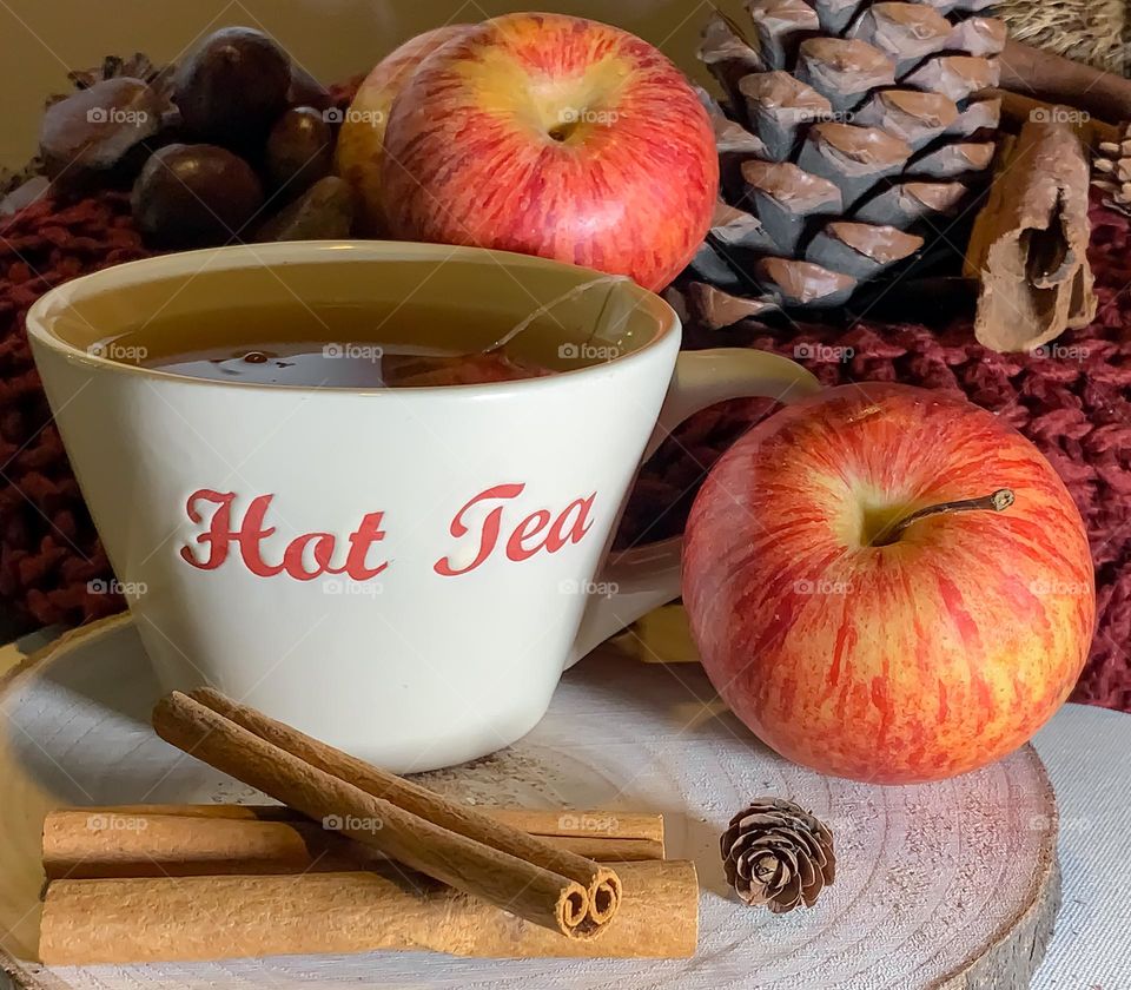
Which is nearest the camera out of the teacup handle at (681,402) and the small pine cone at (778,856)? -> small pine cone
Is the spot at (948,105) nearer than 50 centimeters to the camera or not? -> yes
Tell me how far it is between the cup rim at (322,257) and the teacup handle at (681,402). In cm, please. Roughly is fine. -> 7
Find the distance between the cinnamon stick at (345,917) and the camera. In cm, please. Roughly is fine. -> 26
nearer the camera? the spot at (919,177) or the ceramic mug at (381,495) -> ceramic mug at (381,495)
